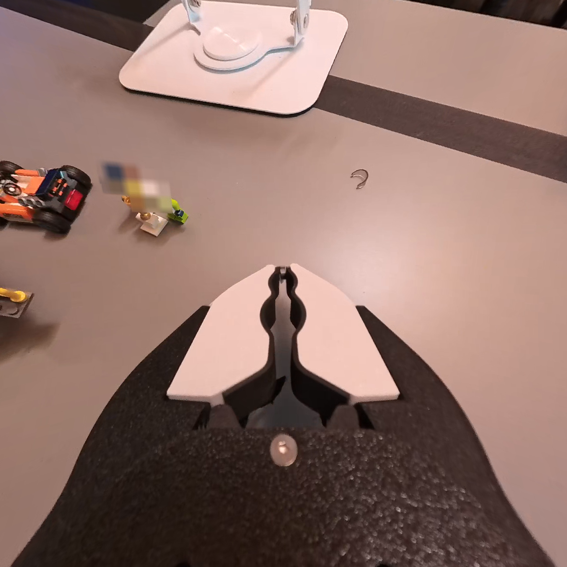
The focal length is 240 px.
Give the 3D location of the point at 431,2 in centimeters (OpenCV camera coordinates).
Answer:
(87.3, -165.8, 140.2)

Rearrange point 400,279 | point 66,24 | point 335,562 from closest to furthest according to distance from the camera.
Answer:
point 335,562 < point 400,279 < point 66,24

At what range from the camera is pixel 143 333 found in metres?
0.17

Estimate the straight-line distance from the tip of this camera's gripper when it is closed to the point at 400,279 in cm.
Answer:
8.4

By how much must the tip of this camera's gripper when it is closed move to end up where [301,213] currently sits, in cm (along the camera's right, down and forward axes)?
(1.5, -4.7, 4.6)

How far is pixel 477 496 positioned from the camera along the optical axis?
4.6cm

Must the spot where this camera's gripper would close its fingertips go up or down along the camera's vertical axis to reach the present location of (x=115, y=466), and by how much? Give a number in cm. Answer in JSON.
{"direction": "down", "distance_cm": 4.7}

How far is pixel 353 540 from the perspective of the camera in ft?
0.13

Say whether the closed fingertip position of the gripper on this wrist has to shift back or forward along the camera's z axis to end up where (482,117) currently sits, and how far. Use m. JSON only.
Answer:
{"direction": "forward", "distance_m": 0.062}

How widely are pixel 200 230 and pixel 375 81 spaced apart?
0.22 metres

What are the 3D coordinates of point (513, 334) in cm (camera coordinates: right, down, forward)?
(14.3, 3.2, 14.8)

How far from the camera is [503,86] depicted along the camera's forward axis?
0.708 feet

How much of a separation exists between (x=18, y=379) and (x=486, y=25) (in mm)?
520

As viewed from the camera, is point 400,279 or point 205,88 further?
point 205,88

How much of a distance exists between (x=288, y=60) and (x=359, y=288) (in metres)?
0.26

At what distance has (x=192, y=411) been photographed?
0.198 ft

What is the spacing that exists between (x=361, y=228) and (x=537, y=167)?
0.482 feet

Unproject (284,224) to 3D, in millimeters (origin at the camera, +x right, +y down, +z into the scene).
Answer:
(1, -46, 188)

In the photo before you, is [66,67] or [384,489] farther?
[66,67]

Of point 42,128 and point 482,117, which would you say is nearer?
point 482,117

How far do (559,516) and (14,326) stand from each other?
35.4 centimetres

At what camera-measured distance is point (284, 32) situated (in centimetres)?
25.8

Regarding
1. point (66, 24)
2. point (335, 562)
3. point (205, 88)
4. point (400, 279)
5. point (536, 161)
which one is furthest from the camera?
point (66, 24)

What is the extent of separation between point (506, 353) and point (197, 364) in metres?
0.18

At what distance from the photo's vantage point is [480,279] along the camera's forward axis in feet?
0.53

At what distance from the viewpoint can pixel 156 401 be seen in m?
0.06

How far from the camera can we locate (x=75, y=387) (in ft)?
0.52
